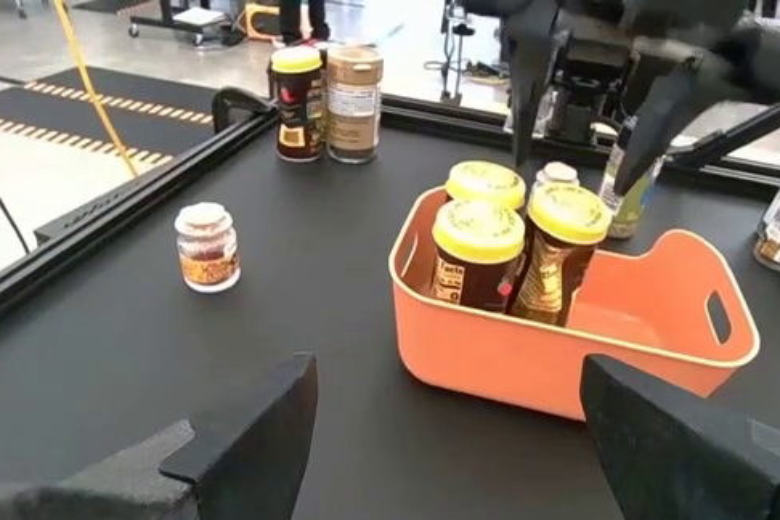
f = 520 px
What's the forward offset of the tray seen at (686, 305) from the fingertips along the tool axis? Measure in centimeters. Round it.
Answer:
approx. 24 centimeters
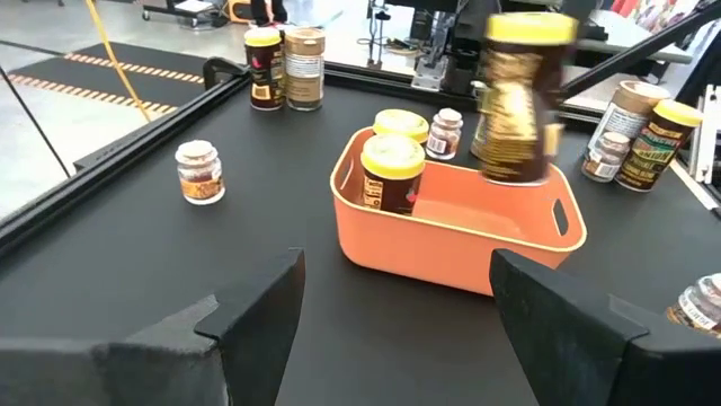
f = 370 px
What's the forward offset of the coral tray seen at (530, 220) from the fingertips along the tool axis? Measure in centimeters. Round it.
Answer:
approx. 25 centimeters
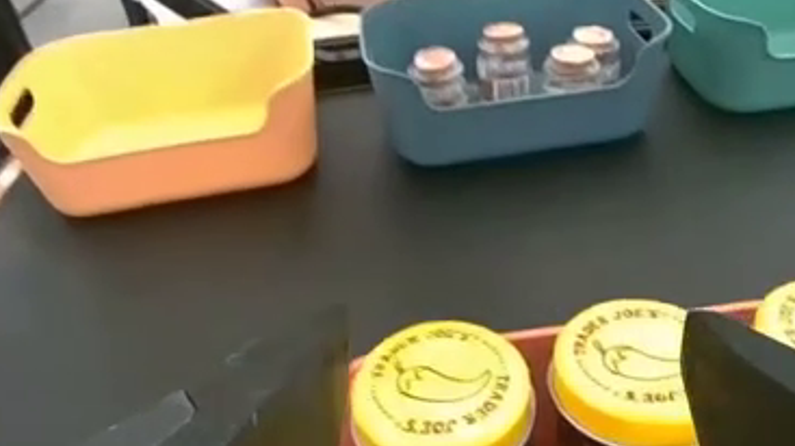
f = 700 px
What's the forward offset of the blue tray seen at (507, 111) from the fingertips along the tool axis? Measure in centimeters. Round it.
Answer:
approx. 35 centimeters
